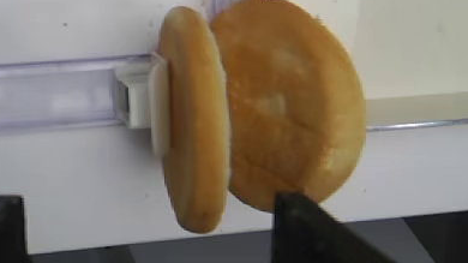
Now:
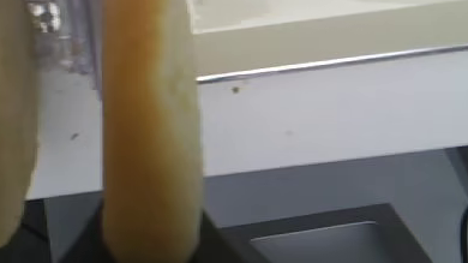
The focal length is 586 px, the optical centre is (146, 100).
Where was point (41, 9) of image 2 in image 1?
hidden
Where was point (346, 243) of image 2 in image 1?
out of view
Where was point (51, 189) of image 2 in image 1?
[176, 229]
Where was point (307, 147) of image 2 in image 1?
[375, 199]
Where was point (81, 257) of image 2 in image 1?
on the gripper
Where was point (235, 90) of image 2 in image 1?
hidden
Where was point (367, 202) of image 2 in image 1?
out of view
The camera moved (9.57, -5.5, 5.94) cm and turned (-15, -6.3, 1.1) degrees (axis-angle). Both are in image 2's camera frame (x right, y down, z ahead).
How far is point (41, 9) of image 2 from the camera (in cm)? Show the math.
Same point in image 1: hidden, so can't triangulate
Estimated depth ≈ 22.2 cm
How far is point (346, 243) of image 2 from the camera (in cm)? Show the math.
Same point in image 1: out of view, so can't triangulate
Estimated depth ≈ 48.9 cm
